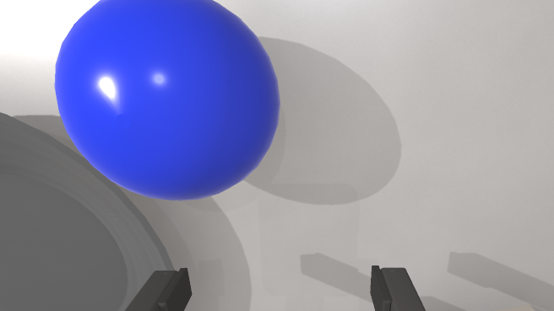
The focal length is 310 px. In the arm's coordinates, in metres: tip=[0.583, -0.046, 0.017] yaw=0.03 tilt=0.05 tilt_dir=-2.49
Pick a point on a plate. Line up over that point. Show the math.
Plate: pixel (37, 255)
Where the gripper would land: (290, 220)
Offset right in the picture ≈ -0.117 m
Offset up in the picture ≈ -0.017 m
Picture right, in the arm's axes = (cos(yaw), sin(yaw)) = (cos(0.03), sin(0.03)) = (1.000, 0.030)
Picture up, in the arm's axes = (-sin(yaw), cos(yaw)) = (-0.030, 1.000)
Move = offset right · picture right + offset up · picture up = -0.117 · (1.000, 0.030) + (-0.017) · (-0.030, 1.000) = (-0.116, -0.021) m
New position = tip + move = (0.583, -0.046) + (-0.116, -0.021) = (0.467, -0.067) m
Distance to move = √((-0.116)² + (-0.021)²) = 0.118 m
Lined up to begin with (within 0.02 m)? 0.118 ≥ 0.02, so no
